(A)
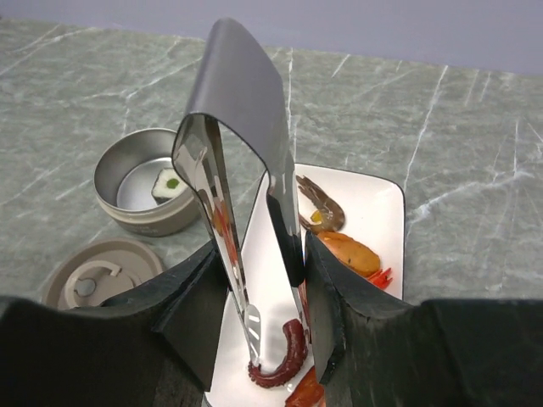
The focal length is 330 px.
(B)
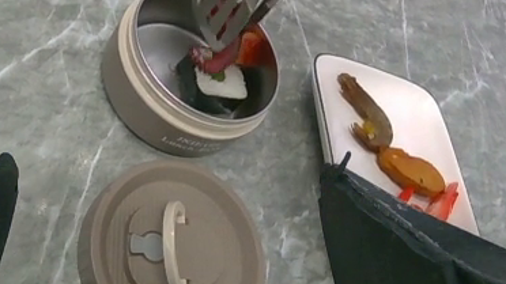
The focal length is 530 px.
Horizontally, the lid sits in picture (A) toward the left.
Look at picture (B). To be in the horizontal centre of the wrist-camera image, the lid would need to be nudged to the right.
